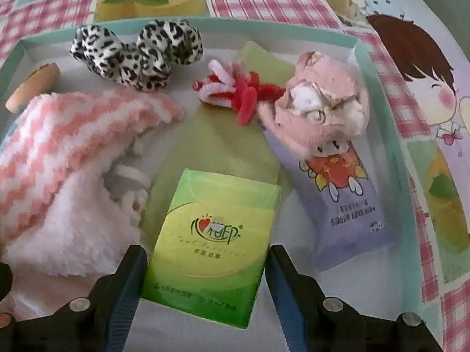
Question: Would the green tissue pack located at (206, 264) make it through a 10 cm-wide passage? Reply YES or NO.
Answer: YES.

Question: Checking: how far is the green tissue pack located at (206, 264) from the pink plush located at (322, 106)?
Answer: ~10.6 cm

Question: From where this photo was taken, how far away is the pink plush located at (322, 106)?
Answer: Maybe 14.3 cm.

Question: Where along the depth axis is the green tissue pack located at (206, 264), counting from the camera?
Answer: Close to 10.4 cm.

